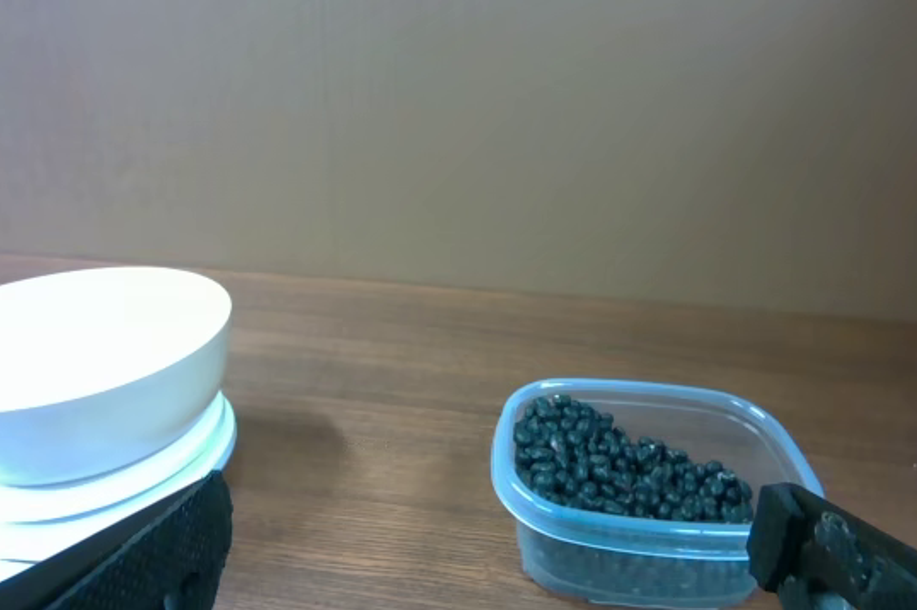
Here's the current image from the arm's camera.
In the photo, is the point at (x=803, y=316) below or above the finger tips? above
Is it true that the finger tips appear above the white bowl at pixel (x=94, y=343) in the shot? no
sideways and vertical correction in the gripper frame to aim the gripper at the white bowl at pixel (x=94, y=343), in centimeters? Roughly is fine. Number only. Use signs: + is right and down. (-28, 11)
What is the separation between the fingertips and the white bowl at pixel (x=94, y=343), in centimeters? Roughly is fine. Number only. 39
